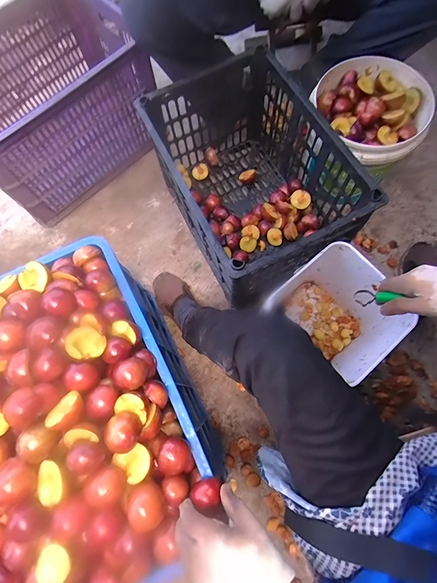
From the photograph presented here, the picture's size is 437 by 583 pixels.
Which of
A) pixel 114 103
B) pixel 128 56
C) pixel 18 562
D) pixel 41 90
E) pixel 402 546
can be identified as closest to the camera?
pixel 402 546

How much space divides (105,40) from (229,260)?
805mm

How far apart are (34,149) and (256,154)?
0.61 meters

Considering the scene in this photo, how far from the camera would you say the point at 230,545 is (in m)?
0.34

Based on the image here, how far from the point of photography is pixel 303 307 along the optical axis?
32.38 inches

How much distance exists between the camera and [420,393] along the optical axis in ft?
2.46

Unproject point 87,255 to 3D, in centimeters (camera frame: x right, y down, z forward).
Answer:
(-23.7, -6.4, 54.6)

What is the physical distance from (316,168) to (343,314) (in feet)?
1.25

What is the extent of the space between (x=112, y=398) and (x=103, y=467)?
0.09 meters

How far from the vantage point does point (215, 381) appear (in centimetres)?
78.7

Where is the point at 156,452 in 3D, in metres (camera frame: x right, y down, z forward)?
(-0.090, 0.232, 0.437)

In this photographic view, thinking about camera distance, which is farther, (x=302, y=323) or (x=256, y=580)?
(x=302, y=323)

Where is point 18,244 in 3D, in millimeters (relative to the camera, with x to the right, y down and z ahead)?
(-613, -145, 928)

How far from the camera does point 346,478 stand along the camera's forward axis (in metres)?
0.35

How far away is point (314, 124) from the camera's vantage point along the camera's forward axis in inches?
25.89

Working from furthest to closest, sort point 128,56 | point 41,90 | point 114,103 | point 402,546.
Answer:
point 41,90 → point 114,103 → point 128,56 → point 402,546

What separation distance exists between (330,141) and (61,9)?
836 millimetres

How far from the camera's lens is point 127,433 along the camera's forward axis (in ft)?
1.33

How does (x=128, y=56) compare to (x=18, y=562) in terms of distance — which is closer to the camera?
(x=18, y=562)

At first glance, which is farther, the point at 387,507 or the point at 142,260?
the point at 142,260

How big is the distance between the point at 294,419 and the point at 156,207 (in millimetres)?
772

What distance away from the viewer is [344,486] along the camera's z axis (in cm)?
35.2

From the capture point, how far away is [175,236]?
2.989ft
